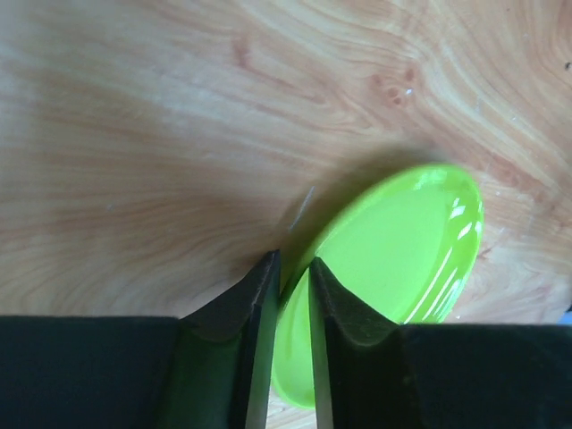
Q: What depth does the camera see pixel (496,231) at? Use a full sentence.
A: The camera sees pixel (496,231) at a depth of 27.7 cm.
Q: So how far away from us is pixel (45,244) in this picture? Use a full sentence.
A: The estimated depth of pixel (45,244) from the camera is 9.8 cm.
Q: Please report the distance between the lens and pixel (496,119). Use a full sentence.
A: The distance between the lens and pixel (496,119) is 20.1 cm.
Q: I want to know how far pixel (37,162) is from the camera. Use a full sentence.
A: Pixel (37,162) lies at roughly 8.8 cm from the camera.
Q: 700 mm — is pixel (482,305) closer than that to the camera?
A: Yep.
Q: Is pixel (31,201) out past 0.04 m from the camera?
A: Yep.
